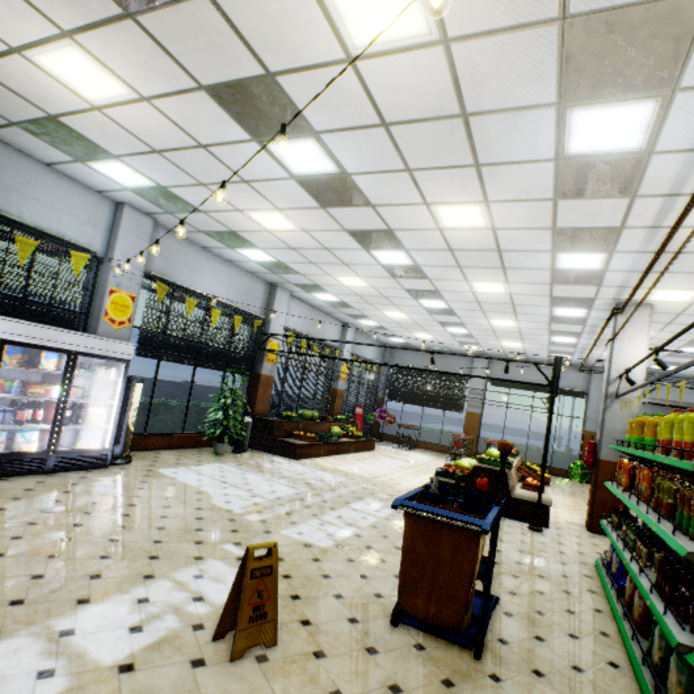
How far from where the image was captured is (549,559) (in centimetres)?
623

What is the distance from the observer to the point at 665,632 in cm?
276

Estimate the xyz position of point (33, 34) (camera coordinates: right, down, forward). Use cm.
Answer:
(-308, -307, 450)

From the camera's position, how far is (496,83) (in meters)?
3.87

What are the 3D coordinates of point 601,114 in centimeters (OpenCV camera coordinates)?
(242, -218, 397)

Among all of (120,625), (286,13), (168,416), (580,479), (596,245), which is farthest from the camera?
(168,416)

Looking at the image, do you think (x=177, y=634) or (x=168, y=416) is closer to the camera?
(x=177, y=634)

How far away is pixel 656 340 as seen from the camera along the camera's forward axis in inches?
454

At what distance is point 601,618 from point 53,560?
5754 mm

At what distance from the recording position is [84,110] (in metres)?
5.68

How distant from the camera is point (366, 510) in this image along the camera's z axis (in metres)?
7.47

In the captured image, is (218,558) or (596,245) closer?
(218,558)

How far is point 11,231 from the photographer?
23.3ft

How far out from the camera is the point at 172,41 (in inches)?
165

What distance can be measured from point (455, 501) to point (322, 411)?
13173 mm

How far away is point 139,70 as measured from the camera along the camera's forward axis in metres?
4.70

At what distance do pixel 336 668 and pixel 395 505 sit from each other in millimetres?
1243

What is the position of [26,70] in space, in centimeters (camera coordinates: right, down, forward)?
(-357, -308, 509)

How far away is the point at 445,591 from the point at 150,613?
7.82ft

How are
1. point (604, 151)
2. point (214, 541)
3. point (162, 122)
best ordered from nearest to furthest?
point (604, 151), point (214, 541), point (162, 122)

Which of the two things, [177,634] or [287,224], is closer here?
[177,634]

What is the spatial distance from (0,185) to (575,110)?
8170mm

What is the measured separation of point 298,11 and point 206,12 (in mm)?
831
